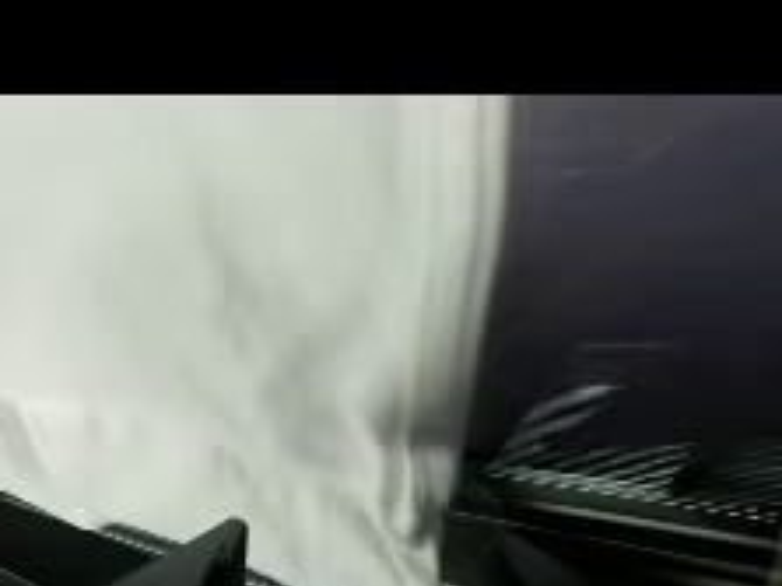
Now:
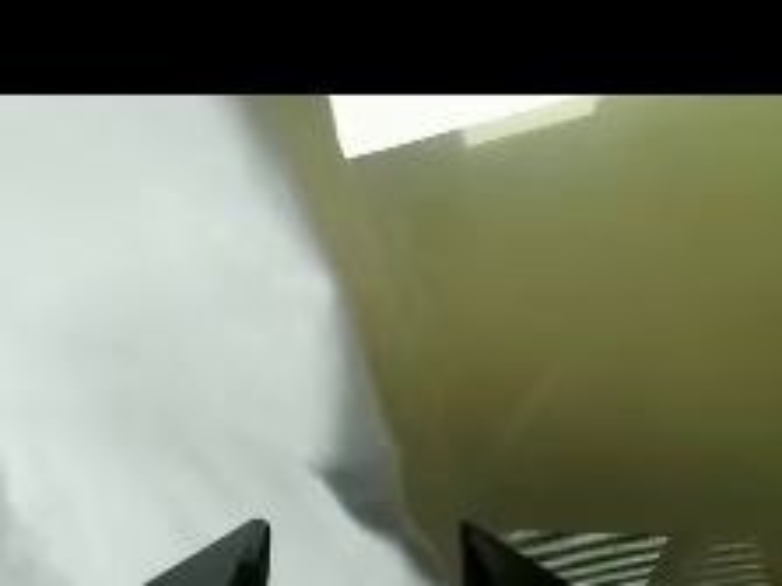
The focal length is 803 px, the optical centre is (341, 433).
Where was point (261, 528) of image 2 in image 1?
on the gripper
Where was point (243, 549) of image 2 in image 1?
on the gripper
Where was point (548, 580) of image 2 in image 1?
on the gripper
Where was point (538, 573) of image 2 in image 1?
on the gripper
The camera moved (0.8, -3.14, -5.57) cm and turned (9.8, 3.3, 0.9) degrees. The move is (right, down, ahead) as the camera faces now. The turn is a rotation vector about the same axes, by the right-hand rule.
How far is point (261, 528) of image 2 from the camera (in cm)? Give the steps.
In image 1: it moves with the camera, so can't triangulate
Depth ≈ 16.0 cm
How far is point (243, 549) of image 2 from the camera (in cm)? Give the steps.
In image 1: it moves with the camera, so can't triangulate
Depth ≈ 14.7 cm
